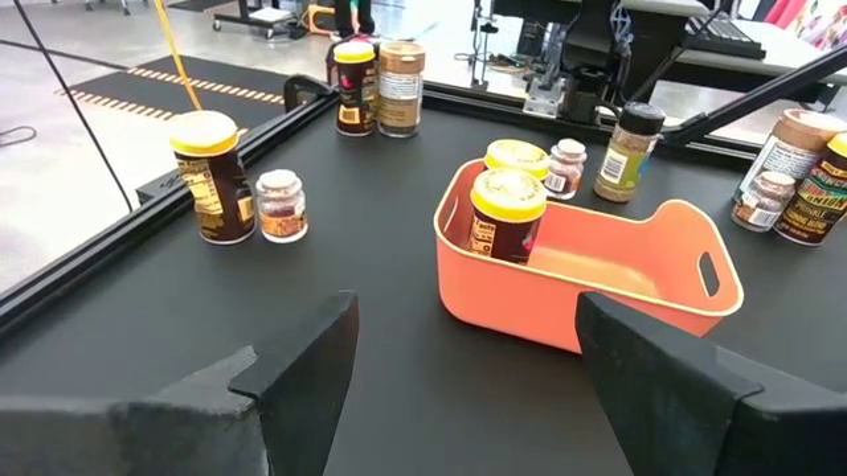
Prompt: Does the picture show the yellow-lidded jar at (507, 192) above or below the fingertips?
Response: Above.

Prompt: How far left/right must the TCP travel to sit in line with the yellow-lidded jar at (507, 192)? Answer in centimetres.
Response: Right by 4.1 cm.

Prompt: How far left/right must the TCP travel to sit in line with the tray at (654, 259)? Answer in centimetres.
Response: Right by 18.9 cm.

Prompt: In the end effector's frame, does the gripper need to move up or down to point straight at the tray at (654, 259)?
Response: Down.

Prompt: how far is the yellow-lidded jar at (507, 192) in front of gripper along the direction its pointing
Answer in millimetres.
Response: 177 mm.

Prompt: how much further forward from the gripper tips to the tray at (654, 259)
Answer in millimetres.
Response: 252 mm.

